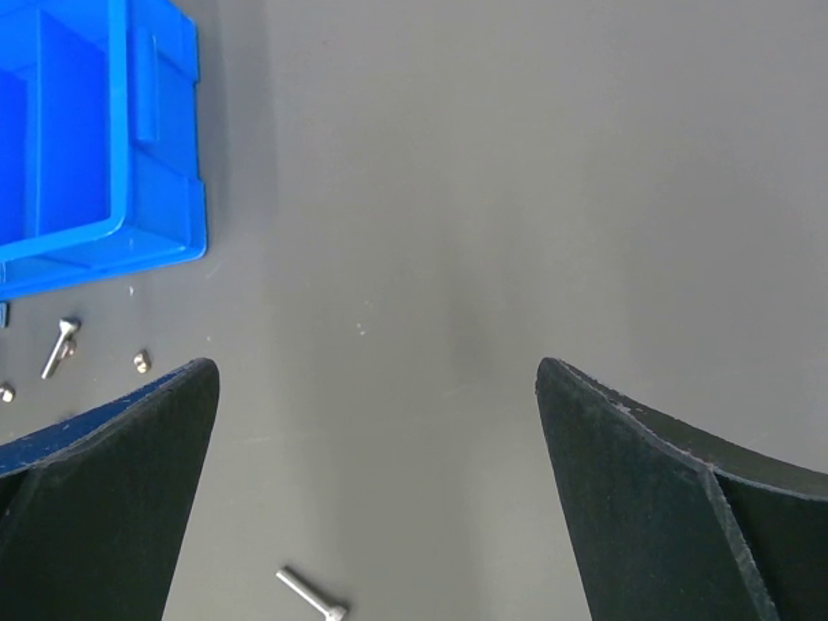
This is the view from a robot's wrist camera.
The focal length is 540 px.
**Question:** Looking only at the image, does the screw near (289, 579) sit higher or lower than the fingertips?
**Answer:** In the image, the screw near (289, 579) appears lower than the fingertips.

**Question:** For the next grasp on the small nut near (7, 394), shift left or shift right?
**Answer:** For the small nut near (7, 394), it's left.

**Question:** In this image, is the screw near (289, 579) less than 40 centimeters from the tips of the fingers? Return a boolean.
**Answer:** true

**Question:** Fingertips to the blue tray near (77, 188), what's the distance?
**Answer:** Close to 33.2 centimeters.

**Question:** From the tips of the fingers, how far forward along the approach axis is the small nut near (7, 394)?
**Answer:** 12.5 centimeters or so.

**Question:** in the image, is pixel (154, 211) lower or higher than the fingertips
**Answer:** Pixel (154, 211) is higher in the image.

